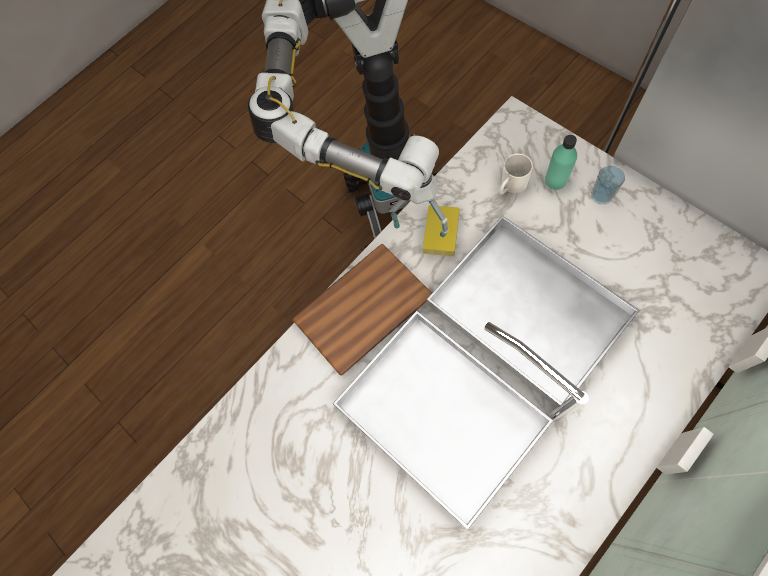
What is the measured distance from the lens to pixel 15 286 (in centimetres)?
271.4

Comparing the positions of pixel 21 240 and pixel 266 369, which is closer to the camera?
pixel 266 369

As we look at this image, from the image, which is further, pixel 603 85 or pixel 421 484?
pixel 603 85

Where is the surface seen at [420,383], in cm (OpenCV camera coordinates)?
(9.6, 25.0, 144.0)

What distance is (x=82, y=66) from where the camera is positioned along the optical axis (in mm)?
3178

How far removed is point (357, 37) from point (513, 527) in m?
1.363

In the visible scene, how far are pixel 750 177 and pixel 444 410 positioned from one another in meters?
0.948

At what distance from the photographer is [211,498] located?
4.570 feet

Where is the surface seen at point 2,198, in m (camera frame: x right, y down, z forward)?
(-2.023, -0.475, 2.915)

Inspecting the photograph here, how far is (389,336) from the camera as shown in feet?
4.925

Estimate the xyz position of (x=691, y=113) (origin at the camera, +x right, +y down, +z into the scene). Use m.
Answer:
(0.743, -0.421, 1.327)

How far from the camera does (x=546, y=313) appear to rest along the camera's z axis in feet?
4.838

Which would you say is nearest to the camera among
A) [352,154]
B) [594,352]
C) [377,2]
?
[352,154]

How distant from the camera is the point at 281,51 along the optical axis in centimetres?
132.6

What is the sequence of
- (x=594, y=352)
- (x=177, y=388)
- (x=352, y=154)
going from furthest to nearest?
(x=177, y=388), (x=594, y=352), (x=352, y=154)

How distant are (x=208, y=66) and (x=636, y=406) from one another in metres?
2.836

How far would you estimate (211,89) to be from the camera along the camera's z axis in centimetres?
304.6

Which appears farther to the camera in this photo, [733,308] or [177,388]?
[177,388]

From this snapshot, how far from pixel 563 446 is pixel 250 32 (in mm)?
2870

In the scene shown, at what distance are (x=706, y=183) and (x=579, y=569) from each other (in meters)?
1.028

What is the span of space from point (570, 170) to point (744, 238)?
50.7 cm

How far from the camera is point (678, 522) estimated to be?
100.9 cm

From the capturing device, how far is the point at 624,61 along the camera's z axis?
273.5 cm
